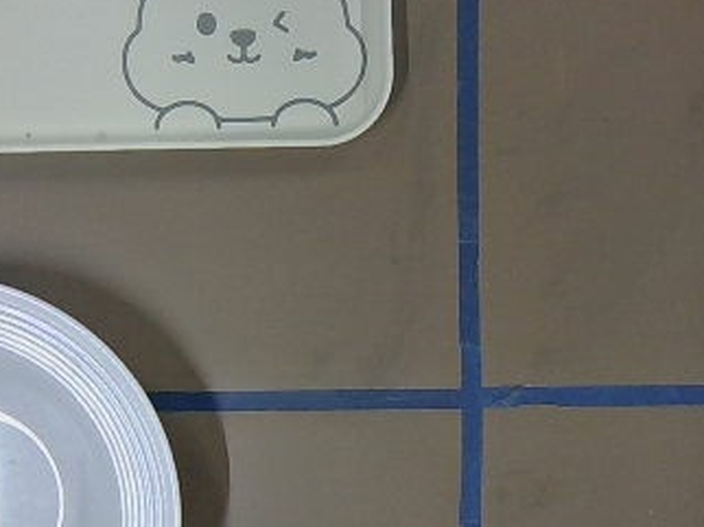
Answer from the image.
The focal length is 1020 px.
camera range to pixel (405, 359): 0.494 m
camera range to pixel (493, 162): 0.492 m
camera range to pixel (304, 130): 0.495 m
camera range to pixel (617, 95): 0.490 m
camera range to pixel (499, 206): 0.492 m
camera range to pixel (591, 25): 0.490 m
